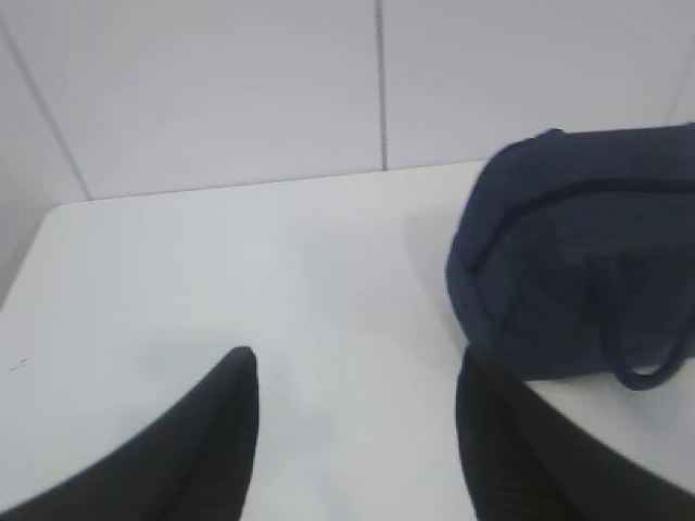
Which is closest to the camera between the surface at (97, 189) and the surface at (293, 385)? The surface at (293, 385).
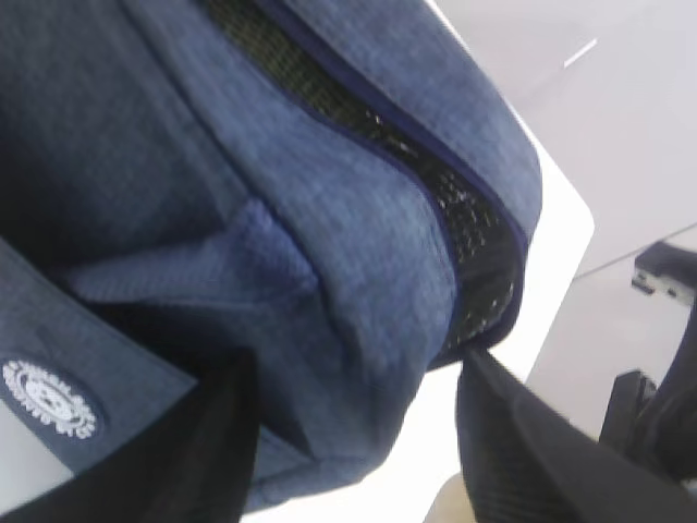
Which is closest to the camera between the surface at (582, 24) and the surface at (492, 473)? The surface at (492, 473).
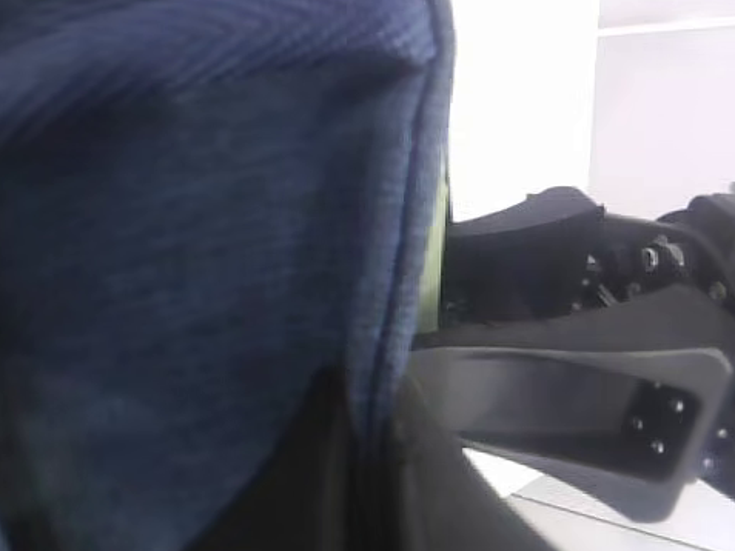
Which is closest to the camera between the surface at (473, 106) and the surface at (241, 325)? The surface at (241, 325).
